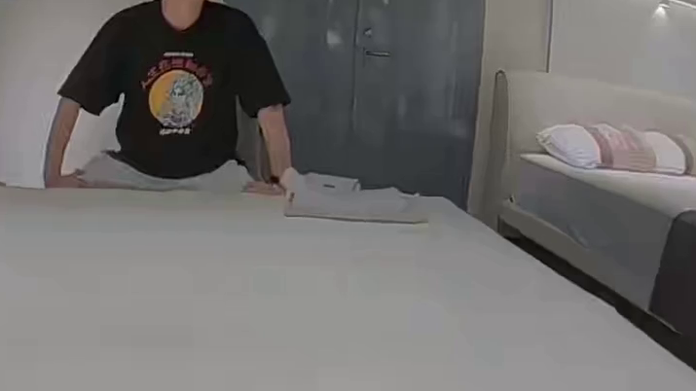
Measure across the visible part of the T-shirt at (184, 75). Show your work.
Actual size: about 52.0 cm
Edges: (119, 141), (245, 15)
Apparent size = sqrt((245 - 119)^2 + (141 - 15)^2) = 178 px
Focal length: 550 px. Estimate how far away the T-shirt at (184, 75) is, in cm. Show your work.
Depth = focal length * actual size / apparent size = 550 * 52.0 / 178 = 160.7 cm
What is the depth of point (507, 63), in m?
2.94
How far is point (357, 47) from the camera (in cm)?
286.7
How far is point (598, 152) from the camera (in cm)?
247.6
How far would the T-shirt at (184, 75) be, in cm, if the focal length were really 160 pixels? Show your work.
Depth = focal length * actual size / apparent size = 160 * 52.0 / 178 = 46.7 cm
